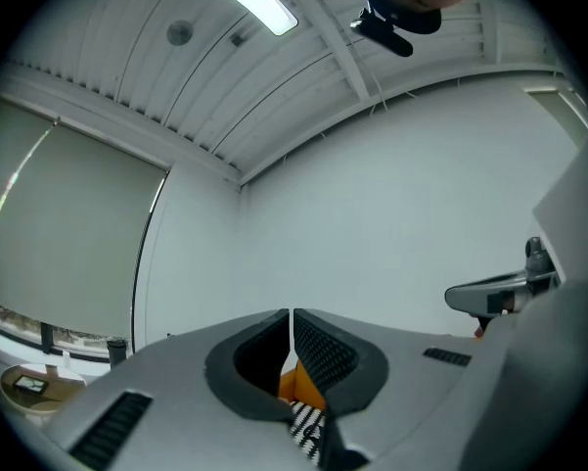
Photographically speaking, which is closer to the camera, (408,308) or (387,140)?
(408,308)

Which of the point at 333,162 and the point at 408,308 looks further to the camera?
the point at 333,162

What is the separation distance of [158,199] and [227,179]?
100.9 centimetres

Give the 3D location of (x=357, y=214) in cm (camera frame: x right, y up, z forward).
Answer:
(48.5, 15.8, 107.5)

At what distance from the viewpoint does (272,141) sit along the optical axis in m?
1.71

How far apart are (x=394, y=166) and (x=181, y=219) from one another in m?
2.02

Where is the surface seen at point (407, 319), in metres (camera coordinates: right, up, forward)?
(0.675, -0.494, 0.678)

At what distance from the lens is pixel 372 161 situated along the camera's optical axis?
1114 mm

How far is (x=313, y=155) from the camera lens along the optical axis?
60.37 inches

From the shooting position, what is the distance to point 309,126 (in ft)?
4.67

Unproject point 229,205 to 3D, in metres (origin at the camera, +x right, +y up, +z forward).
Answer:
(-0.878, 0.418, 1.891)

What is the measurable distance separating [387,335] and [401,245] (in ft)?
3.28

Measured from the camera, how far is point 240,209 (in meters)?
1.99

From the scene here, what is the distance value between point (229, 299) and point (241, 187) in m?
1.60

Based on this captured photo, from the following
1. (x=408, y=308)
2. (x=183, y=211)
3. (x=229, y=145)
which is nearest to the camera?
(x=408, y=308)

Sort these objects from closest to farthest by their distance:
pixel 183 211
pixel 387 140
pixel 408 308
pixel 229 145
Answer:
pixel 408 308, pixel 387 140, pixel 183 211, pixel 229 145

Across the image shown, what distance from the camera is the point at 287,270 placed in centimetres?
130.4

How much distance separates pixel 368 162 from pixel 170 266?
2.00m

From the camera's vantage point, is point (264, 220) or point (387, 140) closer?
point (387, 140)

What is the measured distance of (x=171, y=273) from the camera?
42.65 inches

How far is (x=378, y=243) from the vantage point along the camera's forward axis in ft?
3.05

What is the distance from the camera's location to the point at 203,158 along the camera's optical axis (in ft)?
5.26

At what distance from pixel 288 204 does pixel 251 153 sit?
1.00m
